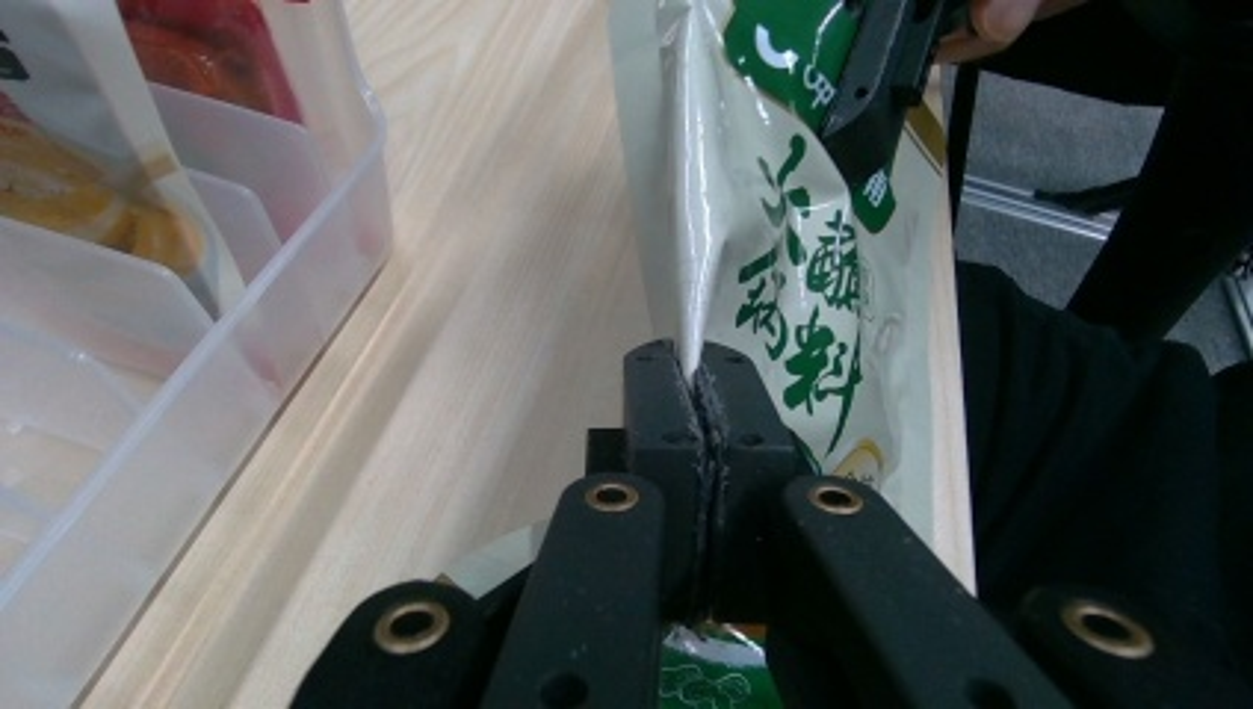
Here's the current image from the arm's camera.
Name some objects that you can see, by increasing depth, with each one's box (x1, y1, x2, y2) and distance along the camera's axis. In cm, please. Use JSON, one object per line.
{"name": "red food packet", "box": [118, 0, 301, 121], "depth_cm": 18.0}
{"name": "clear plastic bin", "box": [0, 6, 390, 706], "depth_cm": 18.1}

